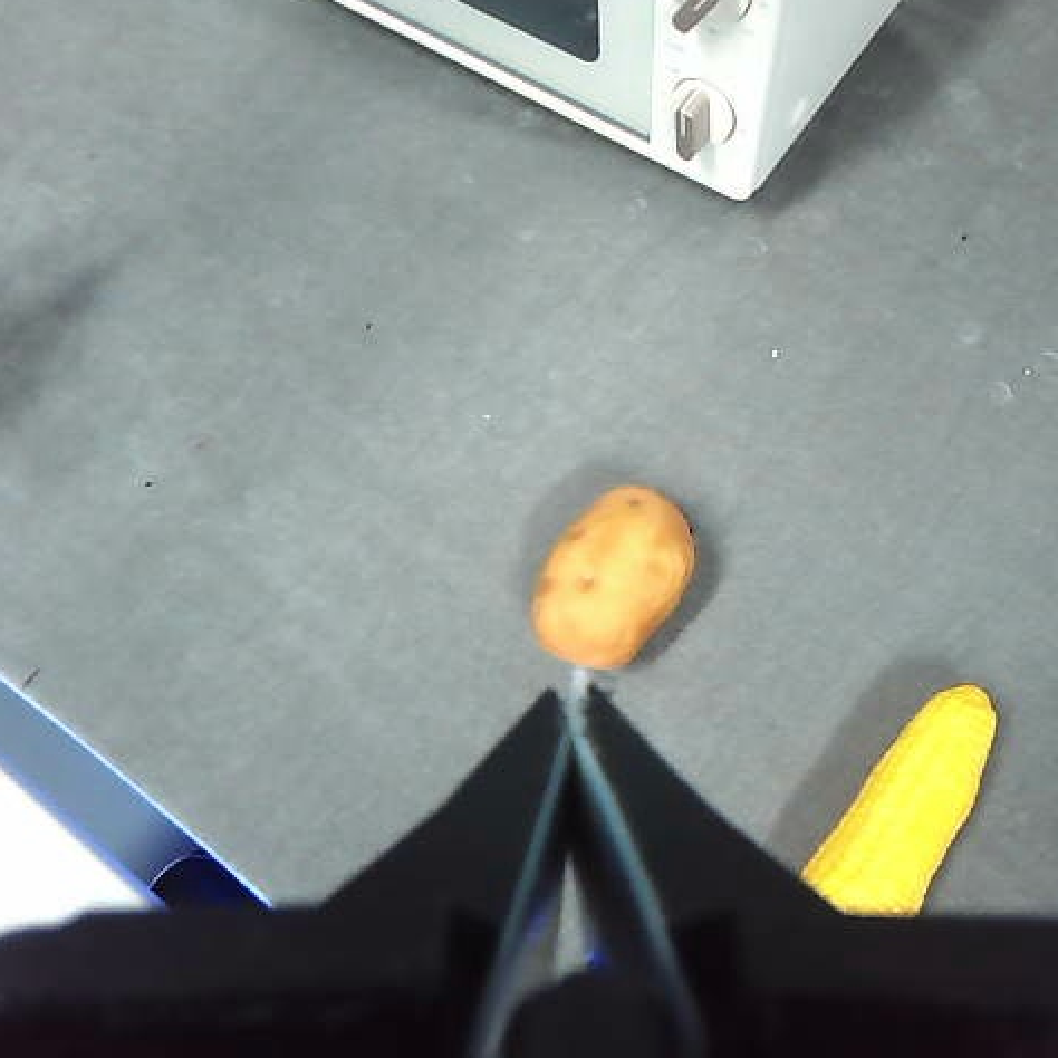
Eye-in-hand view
Filling the blank in 'the potato is to the ___ of the yellow corn cob', which word makes it true, right or left? Answer in JSON. -> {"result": "left"}
In image pixels, stepping by dx = x of the potato minus x of the yellow corn cob moves you which way, left or right? Answer in JSON. -> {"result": "left"}
